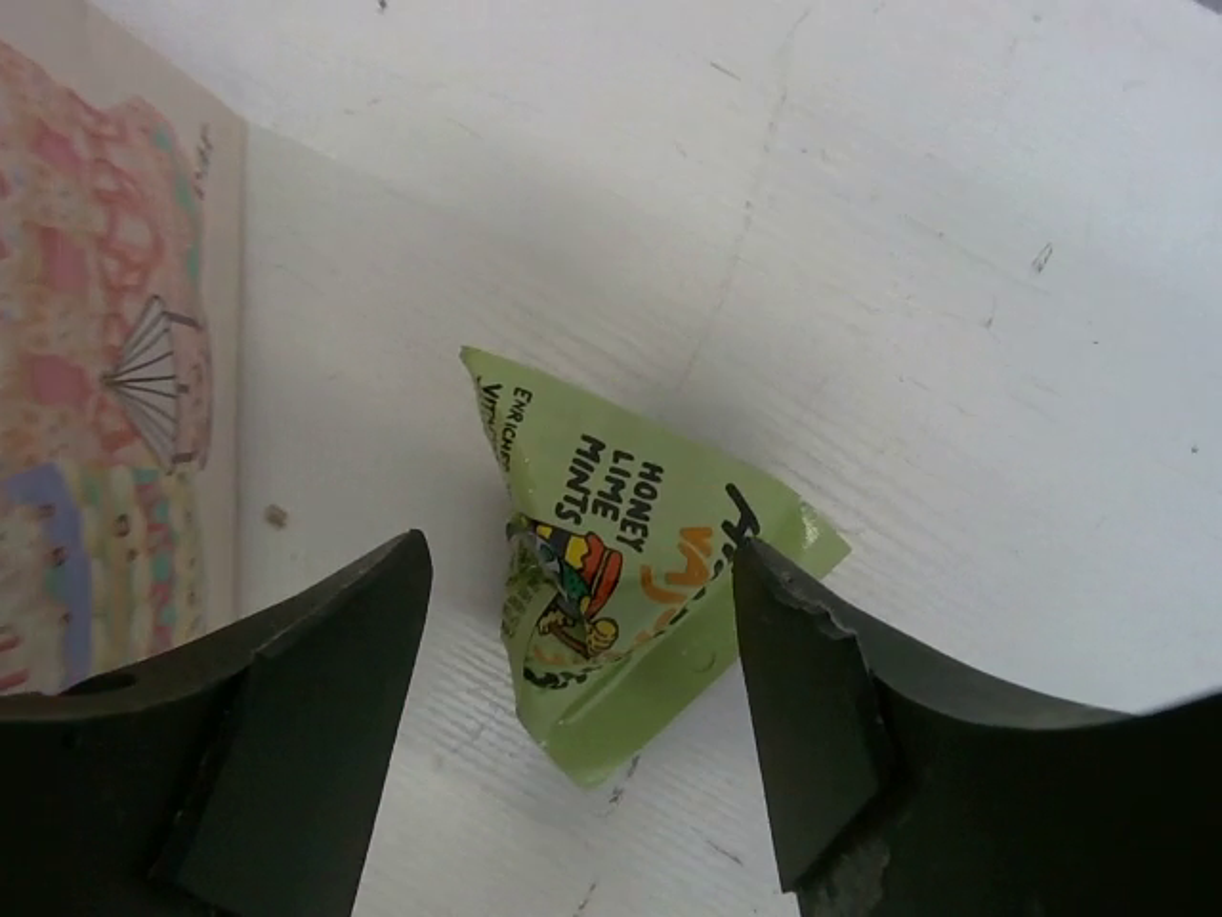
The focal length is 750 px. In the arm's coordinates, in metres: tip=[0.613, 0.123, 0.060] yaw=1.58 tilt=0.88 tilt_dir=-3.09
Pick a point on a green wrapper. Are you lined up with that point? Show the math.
Green wrapper: at (631, 524)
Going straight down, the gripper lands at: (580, 552)
Gap right in the picture ~ 0.010 m
Gap up in the picture ~ 0.005 m
Picture right, in the arm's axes = (cos(yaw), sin(yaw)) = (cos(1.58), sin(1.58)) = (-0.009, 1.000)
Picture up, in the arm's axes = (-sin(yaw), cos(yaw)) = (-1.000, -0.009)
Move = gap right * picture right + gap up * picture up = 0.010 * (-0.009, 1.000) + 0.005 * (-1.000, -0.009) = (-0.005, 0.010) m
New position = tip + move = (0.613, 0.123) + (-0.005, 0.010) = (0.608, 0.133) m
Distance to move = sqrt((-0.005)**2 + 0.010**2) = 0.011 m
Lined up (within 0.02 m)? 0.011 < 0.02, so yes
